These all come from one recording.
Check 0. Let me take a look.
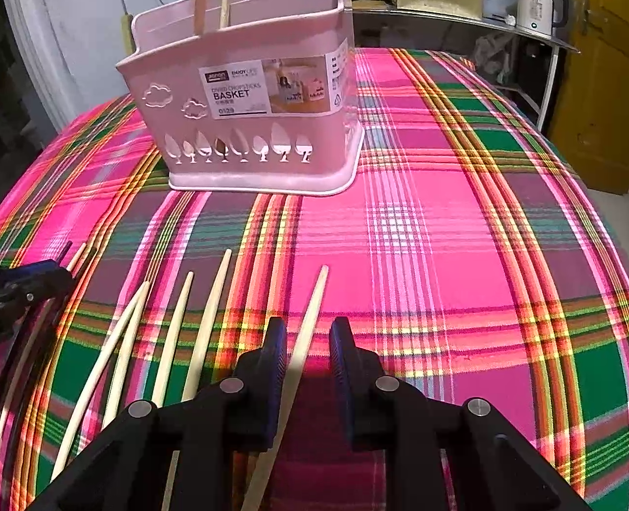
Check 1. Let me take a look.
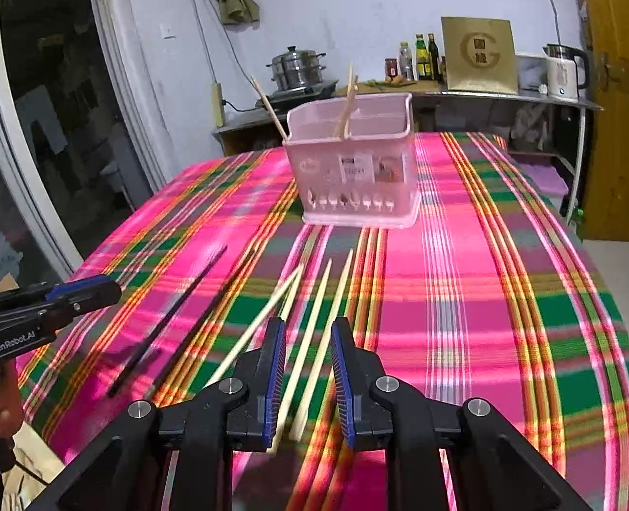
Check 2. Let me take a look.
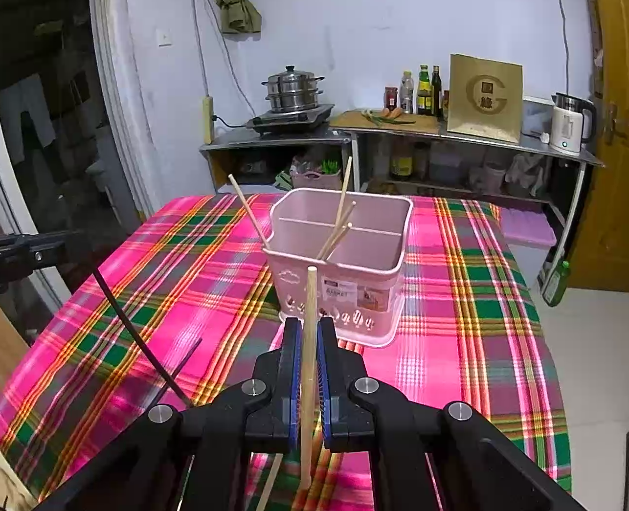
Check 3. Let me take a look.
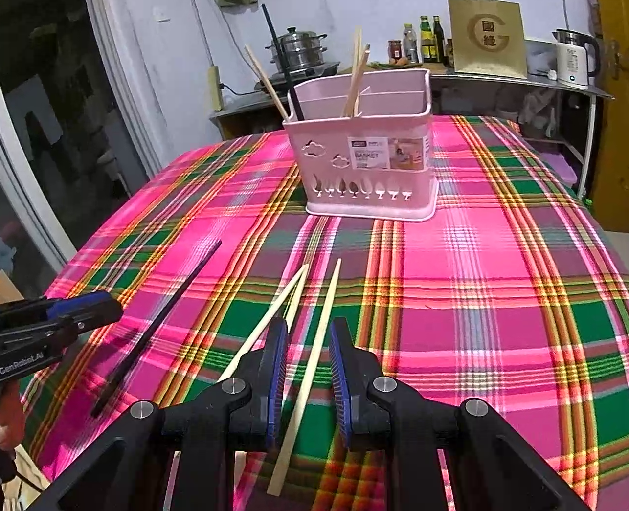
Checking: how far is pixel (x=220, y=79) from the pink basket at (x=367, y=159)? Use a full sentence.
The direct distance between pixel (x=220, y=79) and the pink basket at (x=367, y=159) works out to 138.7 centimetres.
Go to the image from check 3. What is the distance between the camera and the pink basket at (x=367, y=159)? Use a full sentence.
The pink basket at (x=367, y=159) is at a depth of 27.3 centimetres.
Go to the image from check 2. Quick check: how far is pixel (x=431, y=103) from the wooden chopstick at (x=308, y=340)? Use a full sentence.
The actual distance between pixel (x=431, y=103) and the wooden chopstick at (x=308, y=340) is close to 149.1 centimetres.
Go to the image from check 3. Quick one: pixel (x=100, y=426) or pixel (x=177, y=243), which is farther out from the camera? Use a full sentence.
When pixel (x=177, y=243) and pixel (x=100, y=426) are compared by camera distance, the farther is pixel (x=177, y=243).
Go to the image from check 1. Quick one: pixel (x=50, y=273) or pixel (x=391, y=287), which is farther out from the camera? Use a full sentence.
Of pixel (x=391, y=287) and pixel (x=50, y=273), the one farther from the camera is pixel (x=50, y=273).
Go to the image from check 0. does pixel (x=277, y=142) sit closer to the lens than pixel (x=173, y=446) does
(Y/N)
N.
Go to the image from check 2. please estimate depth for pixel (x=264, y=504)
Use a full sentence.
In camera coordinates, pixel (x=264, y=504) has a depth of 19.2 centimetres.
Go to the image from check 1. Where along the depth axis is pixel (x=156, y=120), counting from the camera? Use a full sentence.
Along the camera's viewing axis, pixel (x=156, y=120) is 109.5 centimetres out.
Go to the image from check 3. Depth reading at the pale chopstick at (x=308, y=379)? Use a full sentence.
As far as I can tell, the pale chopstick at (x=308, y=379) is 18.6 centimetres from the camera.
